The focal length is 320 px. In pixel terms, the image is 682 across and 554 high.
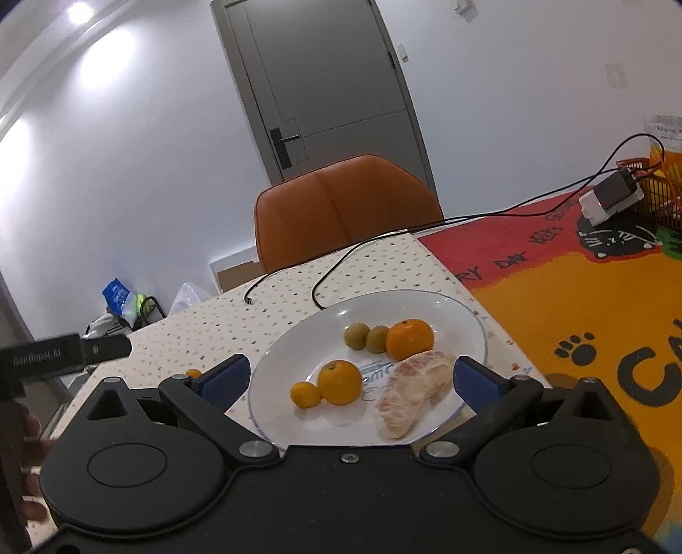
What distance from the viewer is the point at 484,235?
496 millimetres

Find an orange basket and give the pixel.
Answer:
(663, 191)

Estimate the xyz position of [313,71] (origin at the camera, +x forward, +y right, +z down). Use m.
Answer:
(1.456, -0.205, -1.150)

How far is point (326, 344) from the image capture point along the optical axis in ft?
1.09

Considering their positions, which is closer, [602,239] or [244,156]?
[602,239]

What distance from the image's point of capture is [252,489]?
45 millimetres

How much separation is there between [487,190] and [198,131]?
1.52m

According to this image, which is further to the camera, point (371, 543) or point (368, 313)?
point (368, 313)

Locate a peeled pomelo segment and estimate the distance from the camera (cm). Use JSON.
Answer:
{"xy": [411, 393], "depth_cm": 23.0}

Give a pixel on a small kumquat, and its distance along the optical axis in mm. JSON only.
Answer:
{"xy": [305, 395], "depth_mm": 261}

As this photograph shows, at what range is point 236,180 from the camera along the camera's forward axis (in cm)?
163.4

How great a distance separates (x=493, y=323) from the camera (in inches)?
11.58

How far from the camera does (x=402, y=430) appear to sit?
20.9 centimetres

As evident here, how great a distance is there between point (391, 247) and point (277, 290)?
0.711ft

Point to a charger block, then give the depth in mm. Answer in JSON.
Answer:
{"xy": [612, 196], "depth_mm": 350}

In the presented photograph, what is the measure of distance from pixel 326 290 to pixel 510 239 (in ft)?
0.99

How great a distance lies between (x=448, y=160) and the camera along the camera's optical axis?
1475 mm

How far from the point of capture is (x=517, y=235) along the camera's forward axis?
1.513ft

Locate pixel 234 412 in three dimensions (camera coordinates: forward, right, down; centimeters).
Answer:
(29.3, -12.0, 13.3)

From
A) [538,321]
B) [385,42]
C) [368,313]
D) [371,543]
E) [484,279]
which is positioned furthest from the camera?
[385,42]

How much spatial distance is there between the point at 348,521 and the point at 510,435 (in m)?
0.04

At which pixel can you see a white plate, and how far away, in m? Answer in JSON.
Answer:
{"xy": [298, 341], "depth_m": 0.328}
